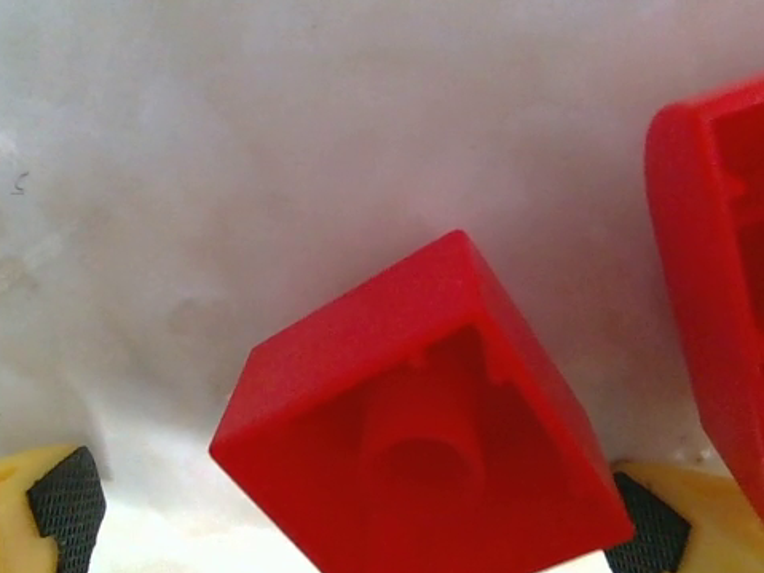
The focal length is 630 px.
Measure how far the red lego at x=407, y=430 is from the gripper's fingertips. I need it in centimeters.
3.6 cm
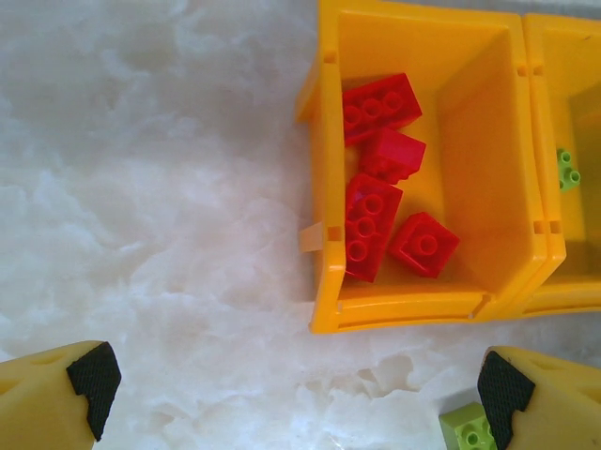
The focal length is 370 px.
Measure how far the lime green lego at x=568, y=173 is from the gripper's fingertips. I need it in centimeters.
28.6 cm
